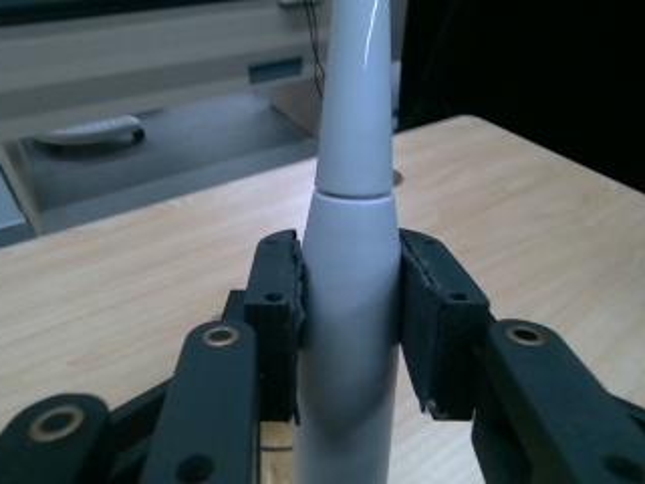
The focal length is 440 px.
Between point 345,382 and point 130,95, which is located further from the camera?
point 130,95

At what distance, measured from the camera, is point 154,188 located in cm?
147.3

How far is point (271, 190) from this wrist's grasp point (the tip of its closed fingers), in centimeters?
42.4

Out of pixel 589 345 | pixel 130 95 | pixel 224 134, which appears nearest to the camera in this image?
pixel 589 345

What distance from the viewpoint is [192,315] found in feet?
1.218

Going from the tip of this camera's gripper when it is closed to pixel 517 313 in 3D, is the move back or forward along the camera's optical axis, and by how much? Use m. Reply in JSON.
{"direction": "forward", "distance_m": 0.277}

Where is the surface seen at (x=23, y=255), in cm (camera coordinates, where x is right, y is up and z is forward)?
(-29.8, -1.3, 41.8)

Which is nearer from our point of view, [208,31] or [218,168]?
[208,31]

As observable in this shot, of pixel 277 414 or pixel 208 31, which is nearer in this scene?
pixel 277 414

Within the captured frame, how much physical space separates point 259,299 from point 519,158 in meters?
0.622

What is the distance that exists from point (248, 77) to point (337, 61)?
4.795 ft

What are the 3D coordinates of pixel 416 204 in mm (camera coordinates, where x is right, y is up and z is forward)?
(108, 43, 515)

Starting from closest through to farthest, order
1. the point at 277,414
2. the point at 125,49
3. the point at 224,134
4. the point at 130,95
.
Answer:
the point at 277,414 → the point at 125,49 → the point at 130,95 → the point at 224,134

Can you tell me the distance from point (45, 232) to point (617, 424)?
150.3 cm

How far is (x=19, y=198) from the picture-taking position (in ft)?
3.914

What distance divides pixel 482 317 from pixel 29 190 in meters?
1.541

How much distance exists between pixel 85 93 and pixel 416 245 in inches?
52.78

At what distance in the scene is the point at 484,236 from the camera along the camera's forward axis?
47.3 centimetres

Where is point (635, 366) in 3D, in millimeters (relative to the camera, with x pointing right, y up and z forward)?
(246, -98, 354)

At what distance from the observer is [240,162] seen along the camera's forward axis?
1633 mm

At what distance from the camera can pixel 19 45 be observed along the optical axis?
1033 millimetres

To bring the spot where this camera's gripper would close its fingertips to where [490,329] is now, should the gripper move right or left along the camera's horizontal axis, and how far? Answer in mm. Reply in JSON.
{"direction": "right", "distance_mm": 23}

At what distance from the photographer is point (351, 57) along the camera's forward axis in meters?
0.087

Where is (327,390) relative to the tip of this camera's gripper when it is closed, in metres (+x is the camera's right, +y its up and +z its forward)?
(-0.003, -0.025, -0.018)

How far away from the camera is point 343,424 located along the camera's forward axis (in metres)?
0.098

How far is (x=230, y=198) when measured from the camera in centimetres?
51.1

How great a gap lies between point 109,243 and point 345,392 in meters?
0.412
